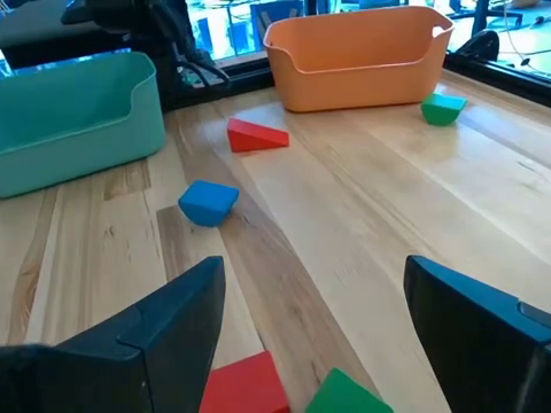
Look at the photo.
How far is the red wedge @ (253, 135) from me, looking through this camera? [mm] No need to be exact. approx. 372 mm
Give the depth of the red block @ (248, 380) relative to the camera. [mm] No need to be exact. approx. 170 mm
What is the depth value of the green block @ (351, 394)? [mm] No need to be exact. approx. 155 mm
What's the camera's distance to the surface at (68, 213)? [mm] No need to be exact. approx. 330 mm
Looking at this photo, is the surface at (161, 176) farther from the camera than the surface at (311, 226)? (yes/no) yes
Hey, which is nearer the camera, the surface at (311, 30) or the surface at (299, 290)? the surface at (299, 290)
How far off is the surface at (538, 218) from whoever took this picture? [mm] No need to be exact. approx. 254 mm
